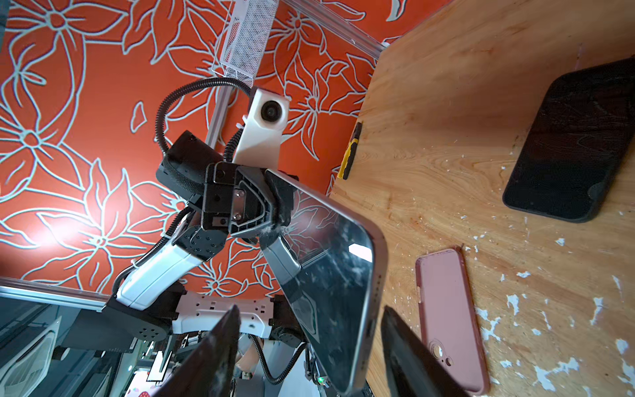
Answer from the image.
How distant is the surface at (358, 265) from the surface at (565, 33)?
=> 0.400 m
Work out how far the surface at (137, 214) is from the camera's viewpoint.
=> 0.684 m
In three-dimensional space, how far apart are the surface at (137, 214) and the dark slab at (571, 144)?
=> 0.926 m
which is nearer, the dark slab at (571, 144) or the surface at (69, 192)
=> the dark slab at (571, 144)
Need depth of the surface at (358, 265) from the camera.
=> 0.079 m
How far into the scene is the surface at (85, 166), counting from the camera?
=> 0.631 m
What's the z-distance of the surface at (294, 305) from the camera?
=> 0.131 m
